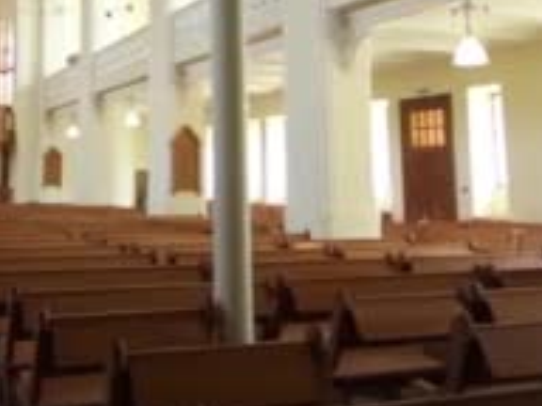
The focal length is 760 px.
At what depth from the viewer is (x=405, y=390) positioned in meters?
4.46

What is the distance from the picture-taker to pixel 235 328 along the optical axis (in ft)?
12.3

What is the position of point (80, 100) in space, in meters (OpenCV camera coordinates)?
(-4.06, -2.16, 15.49)

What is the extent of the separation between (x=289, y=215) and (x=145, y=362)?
21.8ft

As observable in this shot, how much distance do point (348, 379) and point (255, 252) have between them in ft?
6.97

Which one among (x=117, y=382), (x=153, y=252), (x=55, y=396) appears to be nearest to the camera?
(x=117, y=382)

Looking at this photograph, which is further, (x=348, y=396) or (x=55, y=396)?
(x=348, y=396)

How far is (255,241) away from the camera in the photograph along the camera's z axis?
23.0ft

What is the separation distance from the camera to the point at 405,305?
399 cm

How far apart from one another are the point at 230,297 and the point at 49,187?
48.8 feet

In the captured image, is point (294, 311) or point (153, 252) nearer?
point (294, 311)

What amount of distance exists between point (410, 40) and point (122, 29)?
7.61 m

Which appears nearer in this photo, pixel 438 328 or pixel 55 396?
pixel 55 396

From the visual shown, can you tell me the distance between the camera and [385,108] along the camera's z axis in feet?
44.9

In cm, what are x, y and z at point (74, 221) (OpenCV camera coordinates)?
(-254, 24, 953)

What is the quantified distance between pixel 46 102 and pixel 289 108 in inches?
423

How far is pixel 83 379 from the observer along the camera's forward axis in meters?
3.67

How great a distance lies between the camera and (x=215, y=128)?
3840 millimetres

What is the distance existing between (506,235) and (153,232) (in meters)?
3.91

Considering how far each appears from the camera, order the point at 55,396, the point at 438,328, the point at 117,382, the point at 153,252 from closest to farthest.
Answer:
the point at 117,382 < the point at 55,396 < the point at 438,328 < the point at 153,252

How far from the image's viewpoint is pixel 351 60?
8497mm

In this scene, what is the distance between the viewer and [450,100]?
1250 centimetres

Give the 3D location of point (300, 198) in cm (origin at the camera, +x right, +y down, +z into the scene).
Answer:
(27, -8, 885)
